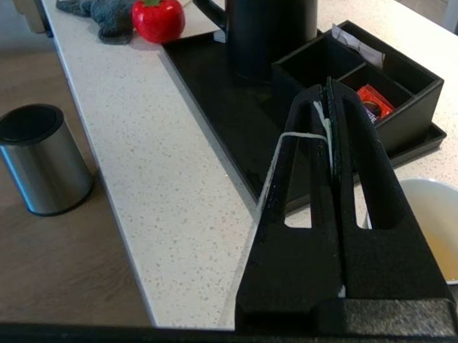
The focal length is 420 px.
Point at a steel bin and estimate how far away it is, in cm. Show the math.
Pixel: (41, 157)
Edges: (18, 108), (69, 210)
Size in the image = √((69 - 18)² + (210 - 108)²) = 114 px
Physical size ≈ 39.2 cm
Depth = focal length · physical size / size in the image = 420 · 39.2 / 114 = 144.4 cm
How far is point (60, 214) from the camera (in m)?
1.45
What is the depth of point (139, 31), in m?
0.67
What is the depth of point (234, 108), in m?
0.54
